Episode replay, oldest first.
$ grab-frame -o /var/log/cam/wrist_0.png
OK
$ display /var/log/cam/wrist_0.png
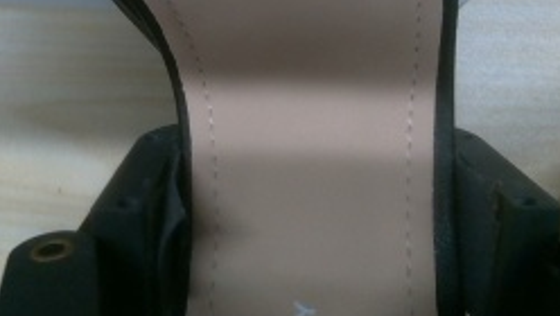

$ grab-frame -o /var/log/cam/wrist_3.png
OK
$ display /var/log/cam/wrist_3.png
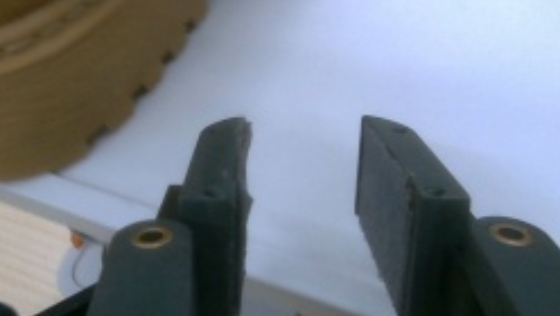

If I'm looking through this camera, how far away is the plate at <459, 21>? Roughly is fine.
about 0.18 meters
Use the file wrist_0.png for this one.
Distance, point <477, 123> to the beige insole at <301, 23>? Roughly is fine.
about 0.09 meters
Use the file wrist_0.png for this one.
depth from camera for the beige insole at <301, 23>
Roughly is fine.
about 0.08 meters
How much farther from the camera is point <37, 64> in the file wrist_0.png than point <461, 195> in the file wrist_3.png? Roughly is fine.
0.07 meters
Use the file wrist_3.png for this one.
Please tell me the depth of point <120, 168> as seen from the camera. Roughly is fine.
about 0.15 meters
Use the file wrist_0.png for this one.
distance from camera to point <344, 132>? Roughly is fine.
about 0.08 meters
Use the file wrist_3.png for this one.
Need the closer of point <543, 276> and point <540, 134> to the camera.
point <543, 276>
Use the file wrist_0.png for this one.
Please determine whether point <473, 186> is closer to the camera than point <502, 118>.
yes
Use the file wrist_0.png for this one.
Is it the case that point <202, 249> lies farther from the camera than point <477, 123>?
no
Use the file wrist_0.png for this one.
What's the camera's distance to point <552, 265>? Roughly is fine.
about 0.07 meters
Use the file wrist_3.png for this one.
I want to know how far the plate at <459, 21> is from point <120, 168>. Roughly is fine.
about 0.13 meters
